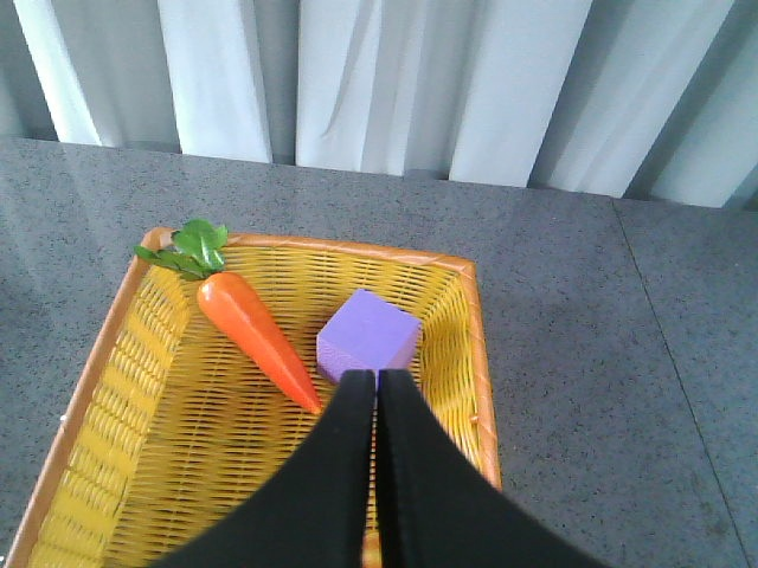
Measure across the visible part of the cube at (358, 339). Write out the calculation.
Real size ~ 7.7 cm
Opposite edges: (328, 321), (406, 368)
Size in the image = sqrt((406 - 328)**2 + (368 - 321)**2) = 91 px
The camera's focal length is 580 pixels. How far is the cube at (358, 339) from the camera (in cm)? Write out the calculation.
Depth = focal length * real size / size in the image = 580 * 7.7 / 91 = 49.1 cm
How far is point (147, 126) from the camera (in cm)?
67.1
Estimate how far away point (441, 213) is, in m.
0.655
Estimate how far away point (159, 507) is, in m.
0.413
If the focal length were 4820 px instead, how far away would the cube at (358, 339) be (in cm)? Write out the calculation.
Depth = focal length * real size / size in the image = 4820 * 7.7 / 91 = 407.8 cm
